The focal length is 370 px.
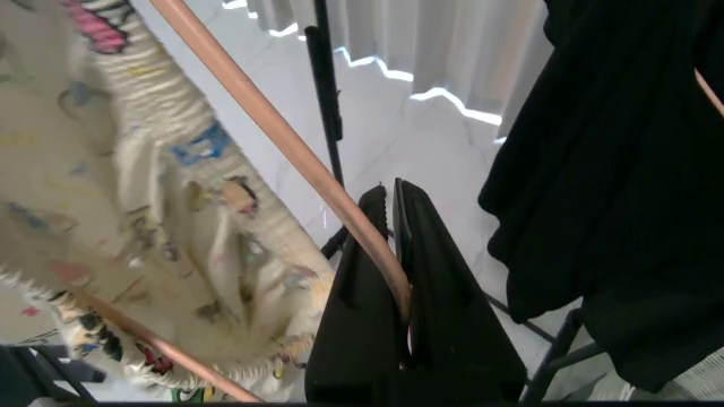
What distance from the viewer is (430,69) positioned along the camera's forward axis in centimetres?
145.8

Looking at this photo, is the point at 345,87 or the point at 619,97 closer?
the point at 619,97

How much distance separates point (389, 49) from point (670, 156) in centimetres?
133.4

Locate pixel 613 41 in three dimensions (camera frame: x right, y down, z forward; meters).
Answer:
(0.272, -0.173, 0.389)

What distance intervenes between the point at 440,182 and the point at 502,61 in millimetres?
459

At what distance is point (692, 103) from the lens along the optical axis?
1.011 feet

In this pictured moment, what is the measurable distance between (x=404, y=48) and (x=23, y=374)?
144.9cm

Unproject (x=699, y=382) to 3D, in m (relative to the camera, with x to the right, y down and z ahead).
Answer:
(0.624, 0.335, 0.663)

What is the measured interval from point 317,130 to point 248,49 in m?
0.665

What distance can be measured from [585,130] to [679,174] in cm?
12.5

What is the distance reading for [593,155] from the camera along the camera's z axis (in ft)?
1.389

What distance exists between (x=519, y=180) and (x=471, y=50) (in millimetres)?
798

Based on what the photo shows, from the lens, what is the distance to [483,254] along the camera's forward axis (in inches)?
46.38

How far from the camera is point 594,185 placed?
43.0 centimetres

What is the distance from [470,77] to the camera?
4.509 ft

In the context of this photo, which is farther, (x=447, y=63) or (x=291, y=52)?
(x=291, y=52)

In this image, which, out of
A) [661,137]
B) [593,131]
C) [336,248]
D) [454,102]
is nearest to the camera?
[661,137]

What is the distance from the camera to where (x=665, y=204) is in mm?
340

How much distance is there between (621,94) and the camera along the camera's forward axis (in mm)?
380

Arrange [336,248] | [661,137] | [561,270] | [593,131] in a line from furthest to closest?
[336,248], [561,270], [593,131], [661,137]

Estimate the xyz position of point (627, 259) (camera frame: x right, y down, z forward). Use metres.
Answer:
(0.283, 0.062, 0.384)

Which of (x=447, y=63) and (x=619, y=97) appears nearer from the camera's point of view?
(x=619, y=97)

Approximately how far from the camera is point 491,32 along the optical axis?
1179 mm
